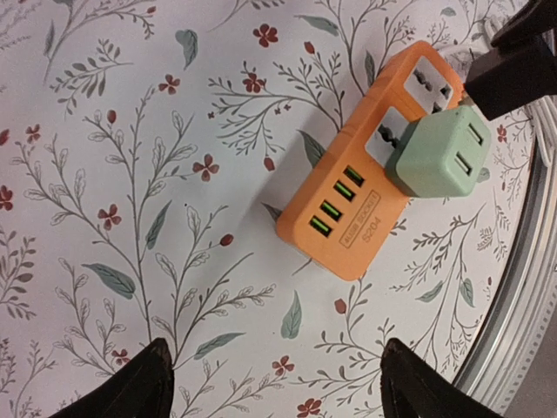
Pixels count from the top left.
If the frame were rotated by one half-turn, where would the black plug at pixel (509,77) sit relative to the orange power strip, left or right?
A: right
B: left
B: left

Scanning the photo from top to bottom, which of the orange power strip or the black plug would you reach first?
A: the orange power strip
B: the black plug
B: the black plug

If a laser dot intended for the orange power strip fell on the black plug, would the dot be off to the right or left of where it should be?
A: left
B: right
B: right

Suppose the image is rotated 180 degrees. Which of the black plug or the orange power strip would end up nearer the bottom edge?
A: the orange power strip
B: the black plug
B: the black plug

Imagine arms parked at each side of the frame. Which arm, right or left, would need to stretch less to reach the pale green USB adapter?
A: right
B: left
A: right

